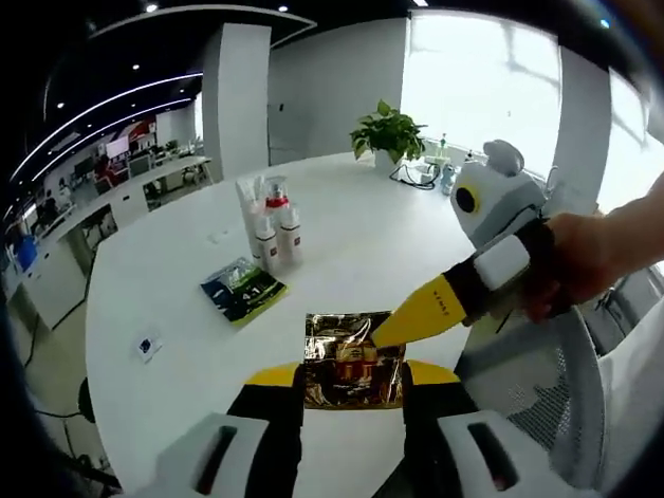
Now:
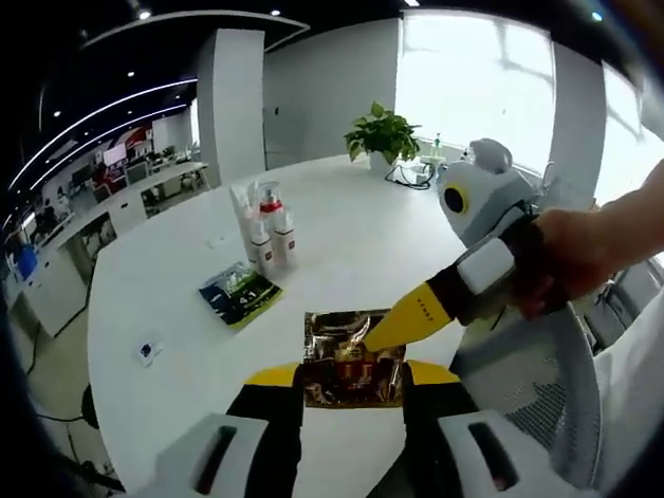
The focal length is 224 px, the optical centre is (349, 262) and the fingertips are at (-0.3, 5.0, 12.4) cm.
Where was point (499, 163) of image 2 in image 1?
[511, 165]
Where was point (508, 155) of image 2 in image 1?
[519, 158]
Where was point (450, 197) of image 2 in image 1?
[462, 197]
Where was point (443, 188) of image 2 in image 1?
[454, 188]
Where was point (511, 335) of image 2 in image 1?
[518, 338]
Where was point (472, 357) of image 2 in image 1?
[477, 359]
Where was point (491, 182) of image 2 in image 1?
[503, 184]
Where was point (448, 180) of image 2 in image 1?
[460, 180]
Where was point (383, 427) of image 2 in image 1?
[383, 428]
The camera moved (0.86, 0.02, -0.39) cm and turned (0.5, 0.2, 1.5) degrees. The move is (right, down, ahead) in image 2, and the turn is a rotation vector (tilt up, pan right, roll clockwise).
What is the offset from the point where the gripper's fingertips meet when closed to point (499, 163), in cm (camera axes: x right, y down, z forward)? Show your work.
Same point in image 1: (511, 165)
Lens distortion: too large to triangulate
Estimated depth ≈ 13.5 cm
Right of the camera ≈ 11.9 cm
Down from the camera ≈ -7.8 cm
Offset = (right, down, depth) − fingertips = (11.9, -7.8, 13.5) − (-0.3, 5.0, 12.4) = (12.2, -12.8, 1.1) cm
Would the fingertips close on that exact spot? no
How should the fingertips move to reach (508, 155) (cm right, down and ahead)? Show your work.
Same point in image 1: (519, 158)
Lens distortion: too large to triangulate
Estimated depth ≈ 13.8 cm
Right of the camera ≈ 13.5 cm
Down from the camera ≈ -9.0 cm
Offset = (right, down, depth) − fingertips = (13.5, -9.0, 13.8) − (-0.3, 5.0, 12.4) = (13.8, -14.0, 1.4) cm
Would the fingertips close on that exact spot? no
